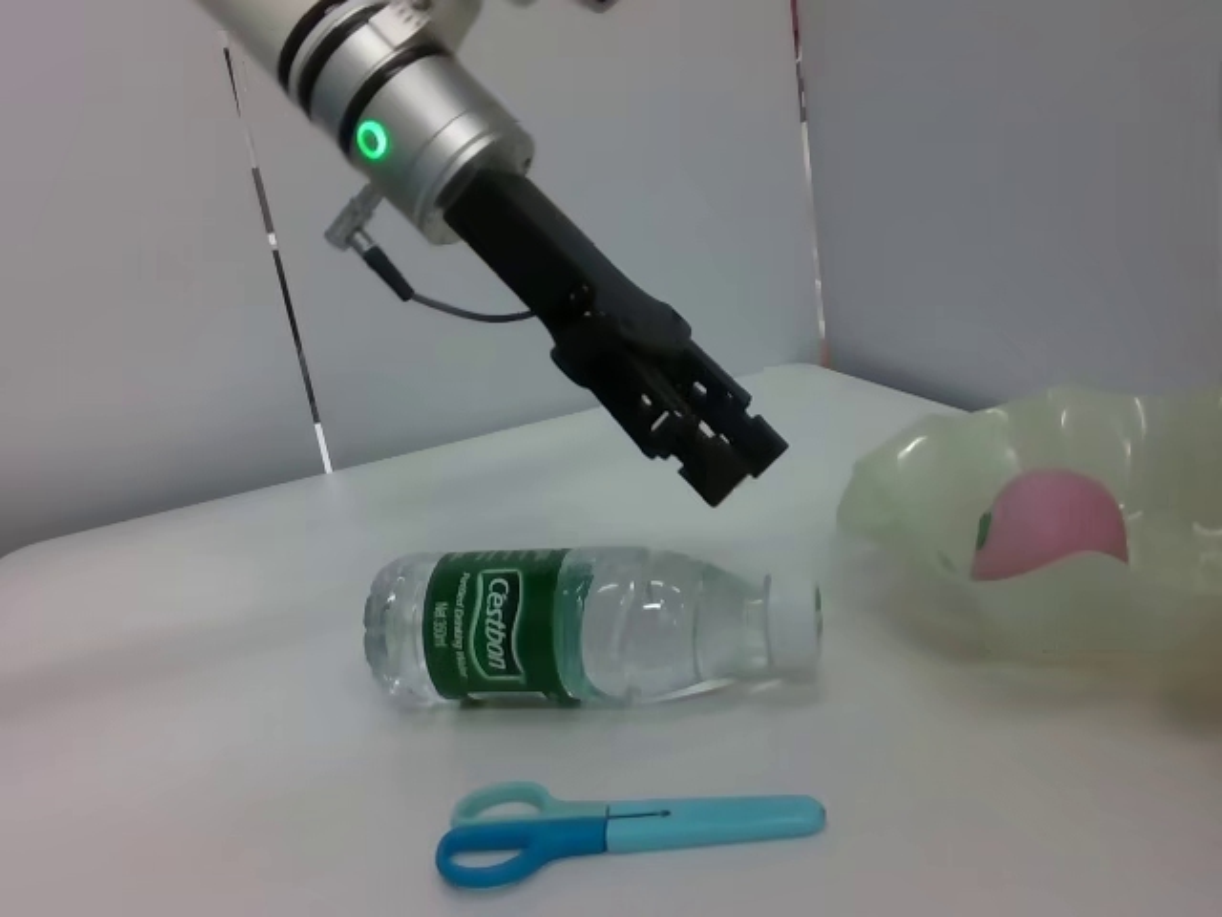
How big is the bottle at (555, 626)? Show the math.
True size ≈ 17.9 cm
Edge pixels: (365, 628), (819, 624)
Apparent size = sqrt((819 - 365)^2 + (628 - 624)^2) = 454 px
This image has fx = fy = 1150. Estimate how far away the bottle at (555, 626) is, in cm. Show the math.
Distance = focal length * true size / apparent size = 1150 * 17.9 / 454 = 45.3 cm
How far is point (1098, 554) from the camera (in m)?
0.381
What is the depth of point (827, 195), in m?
0.882
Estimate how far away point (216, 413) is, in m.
0.816
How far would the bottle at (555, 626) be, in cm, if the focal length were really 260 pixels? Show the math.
Distance = focal length * true size / apparent size = 260 * 17.9 / 454 = 10.3 cm
